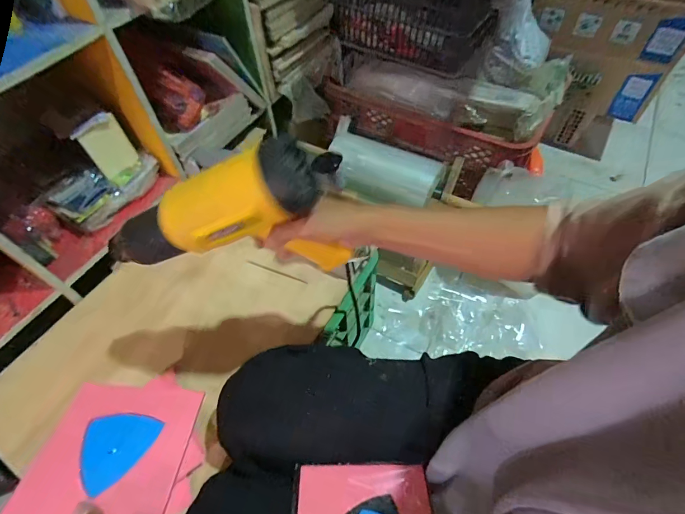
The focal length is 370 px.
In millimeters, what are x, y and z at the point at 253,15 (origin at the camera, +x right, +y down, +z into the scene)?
(-183, -497, 758)

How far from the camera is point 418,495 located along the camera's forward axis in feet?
1.295

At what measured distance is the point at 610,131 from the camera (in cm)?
127.4

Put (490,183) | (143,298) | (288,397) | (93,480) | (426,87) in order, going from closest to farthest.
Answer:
(93,480)
(288,397)
(143,298)
(490,183)
(426,87)

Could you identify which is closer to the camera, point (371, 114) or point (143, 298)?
point (143, 298)

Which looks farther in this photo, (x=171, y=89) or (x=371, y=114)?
(x=371, y=114)

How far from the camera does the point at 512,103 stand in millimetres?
908

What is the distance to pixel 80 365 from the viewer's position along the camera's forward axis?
597mm

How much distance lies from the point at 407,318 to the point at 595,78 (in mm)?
962

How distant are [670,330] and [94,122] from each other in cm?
77.7

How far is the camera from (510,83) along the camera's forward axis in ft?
3.079

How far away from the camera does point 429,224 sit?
378 millimetres

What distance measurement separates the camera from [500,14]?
908mm

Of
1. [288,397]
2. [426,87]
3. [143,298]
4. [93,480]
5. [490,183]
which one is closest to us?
[93,480]

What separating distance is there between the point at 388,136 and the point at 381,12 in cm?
30.8

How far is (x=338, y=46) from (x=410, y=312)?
758 mm

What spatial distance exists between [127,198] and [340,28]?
0.715 m

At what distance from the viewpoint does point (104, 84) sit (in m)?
0.611

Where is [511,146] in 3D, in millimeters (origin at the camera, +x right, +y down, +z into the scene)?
(406, -266, 884)

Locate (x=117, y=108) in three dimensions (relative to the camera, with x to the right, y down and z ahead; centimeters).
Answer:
(-39.6, -26.2, 64.8)

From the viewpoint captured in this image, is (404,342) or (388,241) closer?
(388,241)

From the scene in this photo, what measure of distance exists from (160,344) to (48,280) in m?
0.217

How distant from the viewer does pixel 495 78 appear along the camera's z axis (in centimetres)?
96.0
